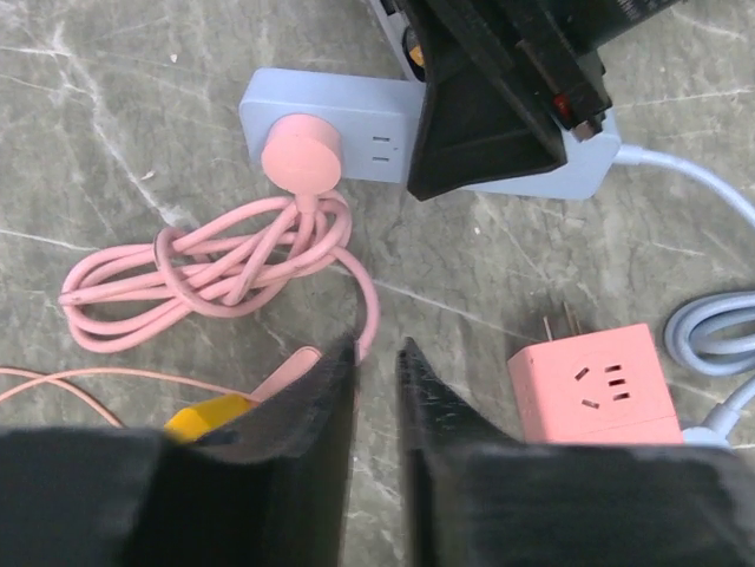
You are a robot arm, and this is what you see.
Input: To shift a zoomed-in viewing window from the red adapter at (592, 395) over to the blue-grey socket block at (369, 106), would the window move right or left?
Output: left
Input: So that the arms' paths don't cross, which object should the left-hand arm in the image handle, the red adapter at (592, 395) or the blue-grey socket block at (369, 106)?
Output: the blue-grey socket block
Input: If someone viewed this photo upside down, would the blue-grey socket block at (369, 106) look higher than the red adapter at (592, 395) to them?
Output: no
